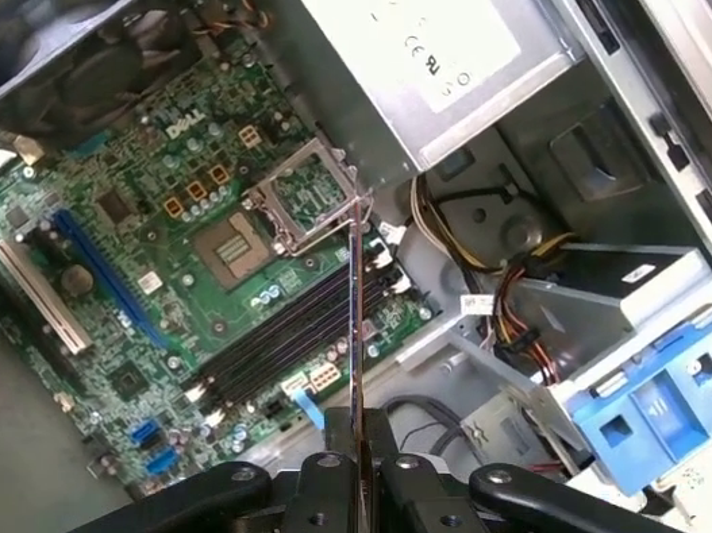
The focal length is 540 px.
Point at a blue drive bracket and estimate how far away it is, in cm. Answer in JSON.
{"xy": [685, 391], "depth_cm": 21.5}
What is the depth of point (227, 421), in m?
0.365
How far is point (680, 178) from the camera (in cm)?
20.9
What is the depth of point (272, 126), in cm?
34.7
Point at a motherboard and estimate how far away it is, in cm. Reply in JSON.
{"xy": [160, 265], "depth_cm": 35.4}
